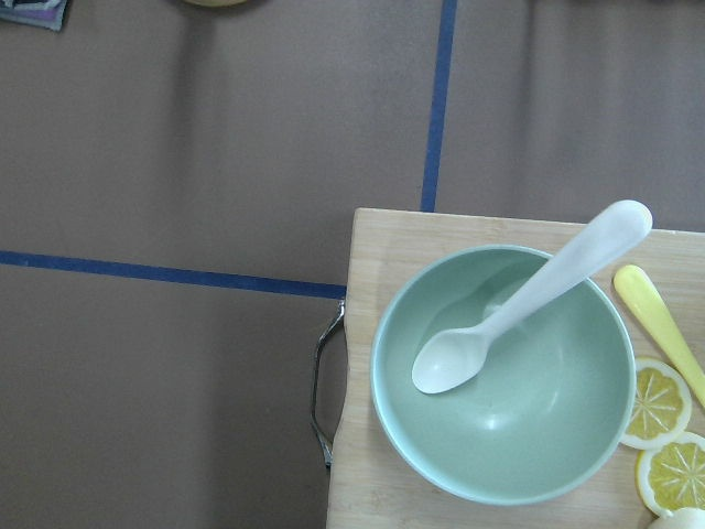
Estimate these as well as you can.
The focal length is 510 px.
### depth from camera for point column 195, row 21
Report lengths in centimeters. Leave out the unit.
37.5

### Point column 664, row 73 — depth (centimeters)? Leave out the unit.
35.1

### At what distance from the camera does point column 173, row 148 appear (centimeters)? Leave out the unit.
37.3

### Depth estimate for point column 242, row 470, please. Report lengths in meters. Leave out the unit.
0.362

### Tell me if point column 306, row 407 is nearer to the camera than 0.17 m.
No.

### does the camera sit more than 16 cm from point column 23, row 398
Yes.

